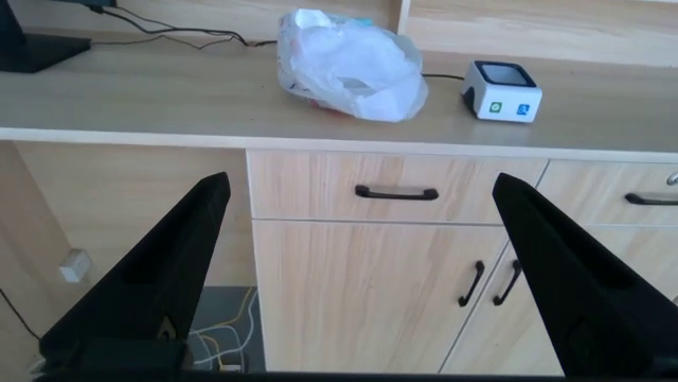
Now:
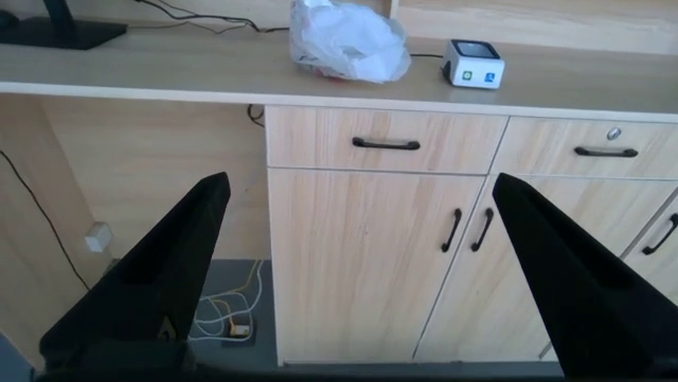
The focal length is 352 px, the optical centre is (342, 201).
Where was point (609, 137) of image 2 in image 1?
[669, 182]
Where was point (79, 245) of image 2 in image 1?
[54, 276]
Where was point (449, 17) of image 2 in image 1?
[466, 28]
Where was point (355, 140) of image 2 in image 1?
[359, 189]
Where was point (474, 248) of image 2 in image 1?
[496, 302]
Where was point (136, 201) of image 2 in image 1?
[116, 227]
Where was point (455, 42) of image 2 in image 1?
[479, 65]
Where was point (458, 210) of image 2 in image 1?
[480, 263]
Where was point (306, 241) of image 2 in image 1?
[300, 295]
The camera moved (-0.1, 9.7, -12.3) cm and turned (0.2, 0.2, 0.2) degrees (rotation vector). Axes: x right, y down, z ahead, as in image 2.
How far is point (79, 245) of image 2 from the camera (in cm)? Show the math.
Same point in image 1: (54, 276)
Lens distortion: small
Corrected for the turn = (54, 276) rotated by (-0.2, -0.2, -0.2) degrees = (52, 279)
Parallax in y = 279 - 245 = 34 px
Pixels from centre = 279 - 201 = 78 px
Depth = (focal length × move down - pixels from centre × move ahead) / parallax = (352 × 9.7 - 78 × (-12.3)) / 34 = (3414.4 - (-959.4)) / 34 = 4373.8 / 34 = 128.6 cm
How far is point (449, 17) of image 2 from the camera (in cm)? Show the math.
Same point in image 1: (466, 28)
Lens distortion: small
Corrected for the turn = (466, 28) rotated by (-0.2, -0.2, -0.2) degrees = (464, 29)
Parallax in x = 464 - 449 = 15 px
Pixels from centre = 464 - 342 = 122 px
Depth = (focal length × move right - pixels from centre × move ahead) / parallax = (352 × (-0.1) - 122 × (-12.3)) / 15 = (-35.2 - (-1500.6)) / 15 = 1465.4 / 15 = 97.7 cm
